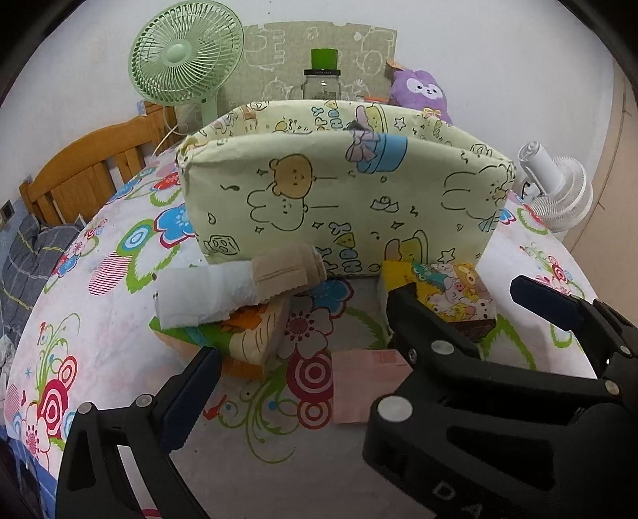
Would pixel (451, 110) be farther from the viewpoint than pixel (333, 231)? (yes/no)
yes

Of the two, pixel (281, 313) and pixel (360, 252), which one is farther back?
Pixel (360, 252) sits farther back.

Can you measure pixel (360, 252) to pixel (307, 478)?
roughly 13.0 centimeters

